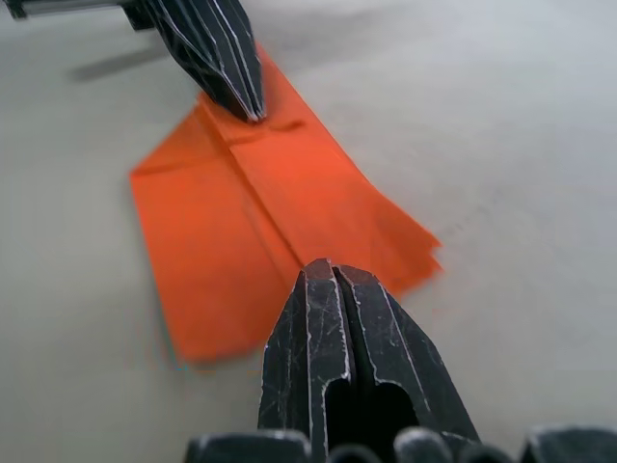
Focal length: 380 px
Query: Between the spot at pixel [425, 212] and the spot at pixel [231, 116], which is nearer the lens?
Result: spot at pixel [425, 212]
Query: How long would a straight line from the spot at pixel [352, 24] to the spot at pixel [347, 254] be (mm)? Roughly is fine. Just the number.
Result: 137
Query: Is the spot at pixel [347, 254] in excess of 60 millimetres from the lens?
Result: yes
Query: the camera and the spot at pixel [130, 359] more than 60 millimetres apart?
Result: yes
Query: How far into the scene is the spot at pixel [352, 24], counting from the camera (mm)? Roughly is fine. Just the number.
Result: 191
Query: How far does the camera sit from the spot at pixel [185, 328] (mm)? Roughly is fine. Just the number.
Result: 98
